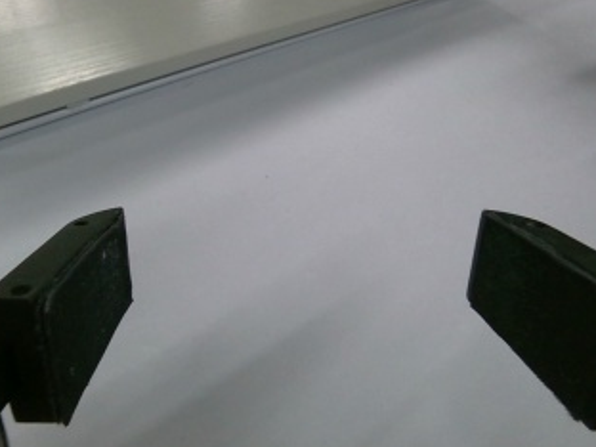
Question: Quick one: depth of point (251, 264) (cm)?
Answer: Looks like 15.2 cm.

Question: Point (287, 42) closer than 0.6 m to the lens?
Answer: yes

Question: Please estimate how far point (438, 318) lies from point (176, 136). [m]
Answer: About 0.133 m, straight-line.

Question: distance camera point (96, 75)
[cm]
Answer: Around 17.4 cm.

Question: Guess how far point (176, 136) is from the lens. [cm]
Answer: 18.5 cm from the camera.

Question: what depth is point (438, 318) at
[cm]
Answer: I'd say 15.5 cm.

